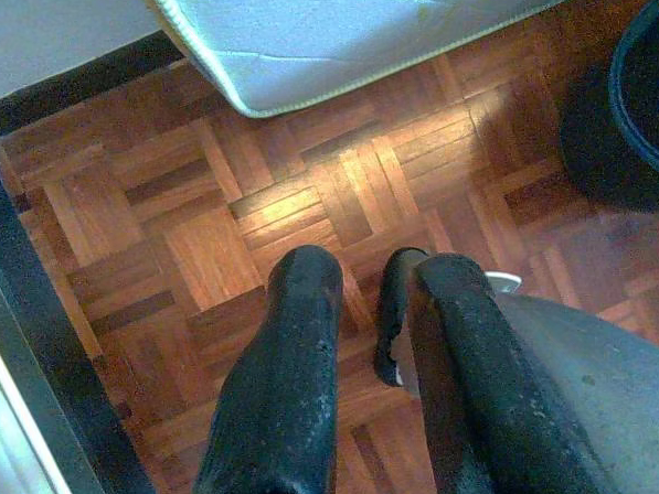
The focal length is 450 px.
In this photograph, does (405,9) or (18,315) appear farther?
(18,315)

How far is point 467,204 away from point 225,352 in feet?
1.32

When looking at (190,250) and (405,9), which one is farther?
(190,250)

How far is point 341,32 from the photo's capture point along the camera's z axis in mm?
424

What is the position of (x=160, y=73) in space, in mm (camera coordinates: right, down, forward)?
(-228, -235, 610)

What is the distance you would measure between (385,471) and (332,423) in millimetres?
661

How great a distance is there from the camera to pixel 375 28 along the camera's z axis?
44.4 centimetres

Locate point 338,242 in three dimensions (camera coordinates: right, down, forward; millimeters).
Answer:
(12, -7, 626)

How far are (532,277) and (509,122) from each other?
0.22 metres

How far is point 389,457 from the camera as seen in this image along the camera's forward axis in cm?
64.2

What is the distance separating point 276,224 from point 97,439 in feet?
1.23

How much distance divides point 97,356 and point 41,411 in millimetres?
106

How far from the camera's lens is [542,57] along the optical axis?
61.8 cm

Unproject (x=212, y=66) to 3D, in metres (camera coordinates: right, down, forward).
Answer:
(-0.101, -0.155, 0.388)

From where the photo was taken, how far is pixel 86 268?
0.62m

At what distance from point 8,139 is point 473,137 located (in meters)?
0.64

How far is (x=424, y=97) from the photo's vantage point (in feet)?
2.03

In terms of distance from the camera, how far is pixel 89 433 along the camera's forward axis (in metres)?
0.59

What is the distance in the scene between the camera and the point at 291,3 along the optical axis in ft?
1.13

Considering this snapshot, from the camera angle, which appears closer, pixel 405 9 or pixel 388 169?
pixel 405 9

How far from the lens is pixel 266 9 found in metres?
0.33
